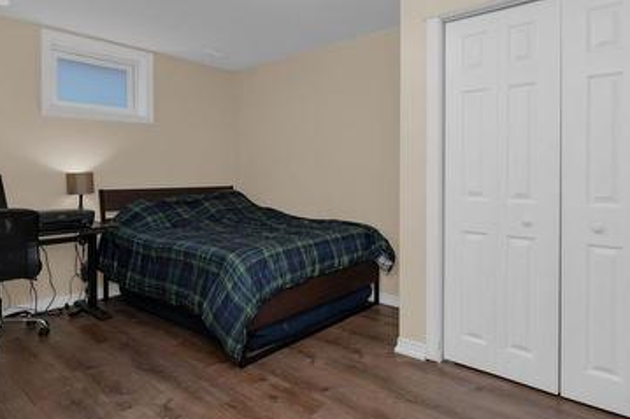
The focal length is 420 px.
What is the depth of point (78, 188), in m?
3.537
